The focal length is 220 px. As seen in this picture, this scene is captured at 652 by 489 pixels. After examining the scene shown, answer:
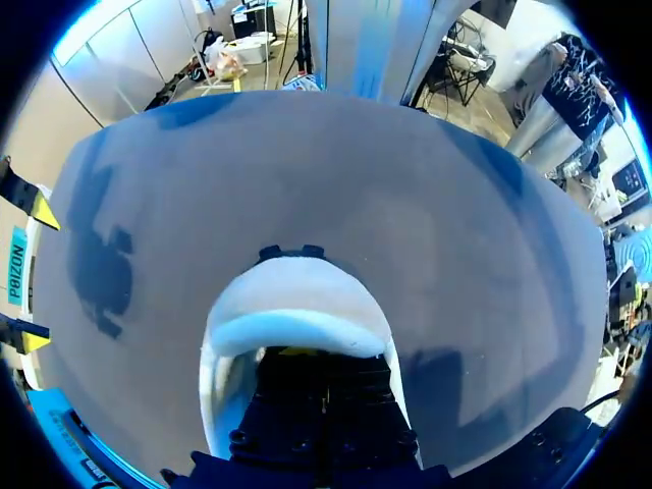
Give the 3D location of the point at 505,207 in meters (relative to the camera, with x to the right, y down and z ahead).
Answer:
(0.219, -0.051, 0.187)

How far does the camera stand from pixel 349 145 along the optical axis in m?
0.198

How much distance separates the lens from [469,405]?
0.135m

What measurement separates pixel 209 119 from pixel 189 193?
4.41 inches

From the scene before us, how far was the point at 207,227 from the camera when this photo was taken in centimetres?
17.4

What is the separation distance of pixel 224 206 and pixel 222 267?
0.185 feet

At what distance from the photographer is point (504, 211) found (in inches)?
7.33

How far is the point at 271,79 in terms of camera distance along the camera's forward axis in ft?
4.272

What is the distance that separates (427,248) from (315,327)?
14.5 cm

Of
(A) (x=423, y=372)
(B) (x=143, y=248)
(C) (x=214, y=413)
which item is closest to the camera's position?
(C) (x=214, y=413)

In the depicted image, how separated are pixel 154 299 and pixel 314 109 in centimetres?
26.5

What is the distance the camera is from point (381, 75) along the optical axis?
390mm

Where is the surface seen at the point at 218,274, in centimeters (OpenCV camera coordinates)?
(-8.9, 2.1, 16.5)

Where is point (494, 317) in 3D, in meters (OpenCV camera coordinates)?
(0.170, 0.068, 0.157)

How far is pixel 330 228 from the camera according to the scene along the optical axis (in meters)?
0.176

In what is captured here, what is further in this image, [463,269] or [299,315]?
[463,269]

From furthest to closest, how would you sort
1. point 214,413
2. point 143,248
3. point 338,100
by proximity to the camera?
point 338,100 → point 143,248 → point 214,413

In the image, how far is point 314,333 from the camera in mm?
65

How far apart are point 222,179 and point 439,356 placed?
258 mm

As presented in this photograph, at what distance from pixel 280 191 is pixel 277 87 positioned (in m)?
1.635

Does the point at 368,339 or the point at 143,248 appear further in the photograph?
the point at 143,248

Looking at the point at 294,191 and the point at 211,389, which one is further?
the point at 294,191

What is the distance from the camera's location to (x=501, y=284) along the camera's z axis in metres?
0.166
